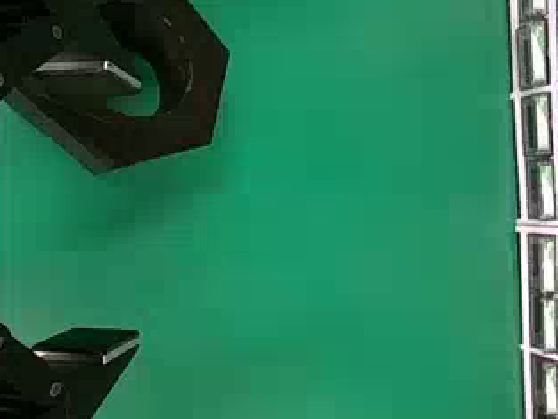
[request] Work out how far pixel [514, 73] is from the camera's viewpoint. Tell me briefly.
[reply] Estimated at 44.7 centimetres.
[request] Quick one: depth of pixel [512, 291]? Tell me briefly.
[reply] 46.9 centimetres, roughly.
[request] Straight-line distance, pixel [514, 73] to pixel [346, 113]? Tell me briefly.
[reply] I'd say 26.4 centimetres.
